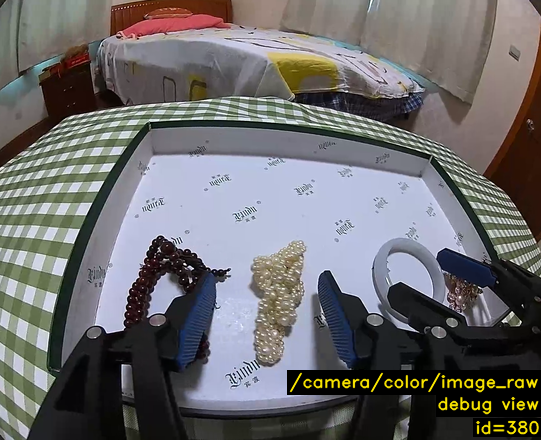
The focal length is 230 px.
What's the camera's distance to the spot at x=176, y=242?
Approx. 5.6 inches

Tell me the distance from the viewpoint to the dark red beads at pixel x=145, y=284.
Approx. 4.4 inches

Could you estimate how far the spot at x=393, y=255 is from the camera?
Approx. 6.4 inches

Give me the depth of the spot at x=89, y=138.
Approx. 8.2 inches

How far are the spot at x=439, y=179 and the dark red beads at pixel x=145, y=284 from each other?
Approx. 12.2 inches

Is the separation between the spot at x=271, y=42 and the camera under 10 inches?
No

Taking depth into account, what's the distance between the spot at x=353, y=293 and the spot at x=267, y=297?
Approx. 2.4 inches

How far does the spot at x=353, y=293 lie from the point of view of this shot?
Approx. 5.4 inches

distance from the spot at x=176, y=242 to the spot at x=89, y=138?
Approx. 8.6 inches

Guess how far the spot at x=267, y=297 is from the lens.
Approx. 4.4 inches

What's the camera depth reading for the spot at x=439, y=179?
Approx. 8.7 inches

